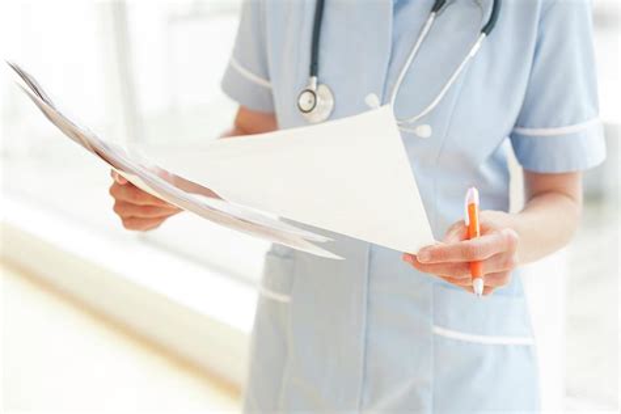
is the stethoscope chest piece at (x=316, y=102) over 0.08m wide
no
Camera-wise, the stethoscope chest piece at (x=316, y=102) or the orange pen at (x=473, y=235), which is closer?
orange pen
